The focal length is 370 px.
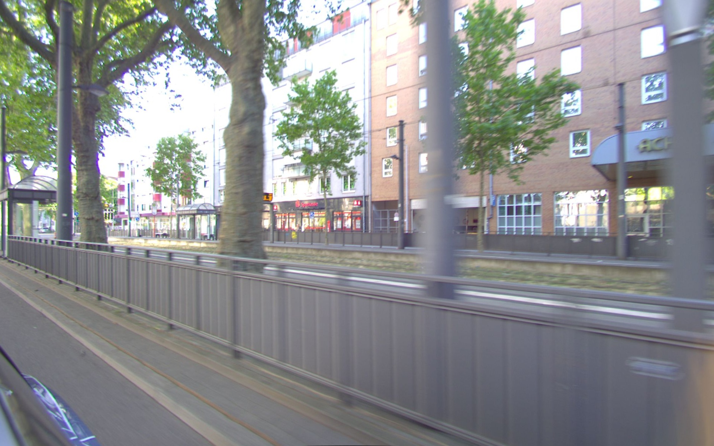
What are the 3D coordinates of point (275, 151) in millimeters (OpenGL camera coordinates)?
(-9336, 8391, -45578)

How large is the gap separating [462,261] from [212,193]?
47.5 meters

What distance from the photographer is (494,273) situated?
39.4ft

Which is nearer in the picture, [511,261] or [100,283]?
[100,283]

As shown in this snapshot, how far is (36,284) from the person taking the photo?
29.4 ft

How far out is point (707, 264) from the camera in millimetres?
2959

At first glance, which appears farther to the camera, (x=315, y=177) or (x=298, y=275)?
(x=315, y=177)

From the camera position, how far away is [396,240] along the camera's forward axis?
65.5 feet

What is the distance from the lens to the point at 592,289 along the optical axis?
874cm

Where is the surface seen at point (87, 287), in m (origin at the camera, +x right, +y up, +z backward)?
(-4.70, -1.13, -6.62)

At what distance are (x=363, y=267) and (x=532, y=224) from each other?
18.0 meters

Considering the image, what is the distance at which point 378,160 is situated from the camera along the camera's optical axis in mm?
35107

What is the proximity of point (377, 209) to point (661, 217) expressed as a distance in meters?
21.4

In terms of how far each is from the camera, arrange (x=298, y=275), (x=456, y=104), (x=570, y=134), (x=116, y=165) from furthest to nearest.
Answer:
(x=116, y=165)
(x=570, y=134)
(x=298, y=275)
(x=456, y=104)

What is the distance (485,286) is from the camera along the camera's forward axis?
9.05 m

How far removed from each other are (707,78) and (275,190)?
4350 centimetres

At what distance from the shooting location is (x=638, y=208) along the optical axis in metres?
22.9

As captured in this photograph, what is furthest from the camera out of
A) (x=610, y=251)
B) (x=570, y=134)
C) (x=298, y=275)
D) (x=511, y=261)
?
(x=570, y=134)

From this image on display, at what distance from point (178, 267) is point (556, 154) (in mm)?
24726

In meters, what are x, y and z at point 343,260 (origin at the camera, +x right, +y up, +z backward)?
(-0.35, -1.71, -16.87)

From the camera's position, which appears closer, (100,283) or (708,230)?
(708,230)

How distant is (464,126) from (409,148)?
31.6 metres

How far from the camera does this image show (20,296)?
7.44 meters
